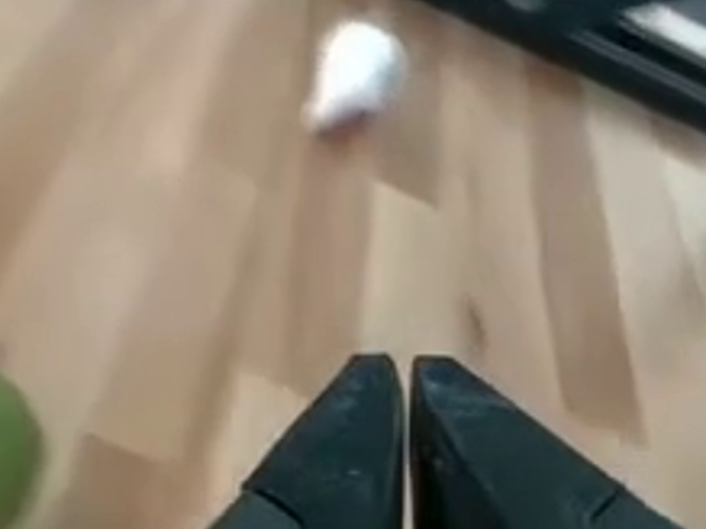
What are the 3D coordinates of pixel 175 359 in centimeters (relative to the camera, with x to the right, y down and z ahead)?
(-6.2, 3.3, 36.4)

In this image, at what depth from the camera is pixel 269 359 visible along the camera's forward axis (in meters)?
0.383

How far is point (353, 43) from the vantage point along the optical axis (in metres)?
0.498

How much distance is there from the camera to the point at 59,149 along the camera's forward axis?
409 mm

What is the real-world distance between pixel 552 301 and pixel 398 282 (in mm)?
84

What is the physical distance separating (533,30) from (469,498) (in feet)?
1.994

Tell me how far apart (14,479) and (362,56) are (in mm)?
287

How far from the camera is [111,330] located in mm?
359

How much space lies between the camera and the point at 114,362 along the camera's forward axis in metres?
0.351

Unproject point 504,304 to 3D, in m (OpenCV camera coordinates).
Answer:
(0.067, 0.018, 0.468)

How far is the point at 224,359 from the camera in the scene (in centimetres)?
37.4

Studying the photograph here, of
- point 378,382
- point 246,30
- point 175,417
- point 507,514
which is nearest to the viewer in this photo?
point 507,514

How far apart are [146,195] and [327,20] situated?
207 mm

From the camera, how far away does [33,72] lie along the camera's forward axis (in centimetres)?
43.5

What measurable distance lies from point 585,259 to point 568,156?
0.090 meters

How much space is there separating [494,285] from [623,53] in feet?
0.882

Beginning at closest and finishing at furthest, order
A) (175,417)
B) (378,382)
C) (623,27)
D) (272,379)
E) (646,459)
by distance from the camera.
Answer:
(378,382), (175,417), (272,379), (646,459), (623,27)

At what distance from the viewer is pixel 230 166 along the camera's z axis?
45.1 centimetres

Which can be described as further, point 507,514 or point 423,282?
point 423,282

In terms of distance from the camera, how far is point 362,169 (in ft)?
1.614

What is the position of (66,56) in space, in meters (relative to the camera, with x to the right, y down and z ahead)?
(-0.127, -0.092, 0.452)

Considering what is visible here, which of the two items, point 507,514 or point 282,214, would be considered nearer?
point 507,514

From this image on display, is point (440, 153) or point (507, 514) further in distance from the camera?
point (440, 153)
